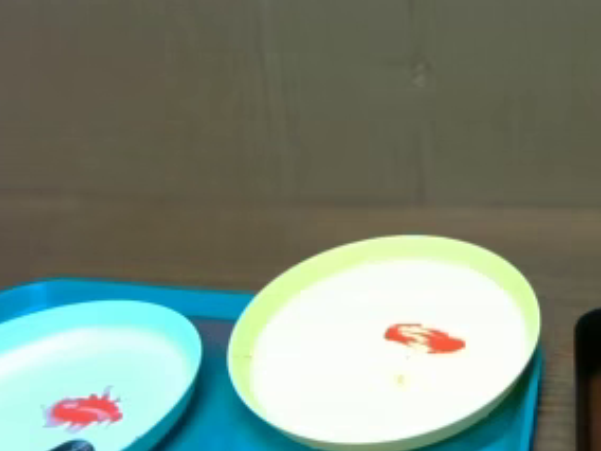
Prompt: Depth to the spot at (409, 411), please. Tell me briefly.
Response: Maybe 36.8 centimetres.

Prompt: Estimate the camera's range to the spot at (595, 255). Tell me briefly.
Response: It's roughly 50.9 centimetres from the lens.

Prompt: Measure the spot at (297, 236) to the spot at (409, 411), straight line. Tell me briefly.
Response: ~27.9 centimetres

Prompt: camera to the spot at (56, 191) longer than camera to the spot at (561, 430)?
Response: Yes.

Prompt: How far from the camera would you say the spot at (297, 236) is? Tell me briefly.
Response: Estimated at 62.4 centimetres.

Prompt: Could you estimate how far the spot at (574, 77) is from the camera? Tell me briefly.
Response: The spot at (574, 77) sits about 55.4 centimetres away.

Prompt: Is the spot at (66, 15) nearer than 200 centimetres to the camera or not?
Response: Yes.

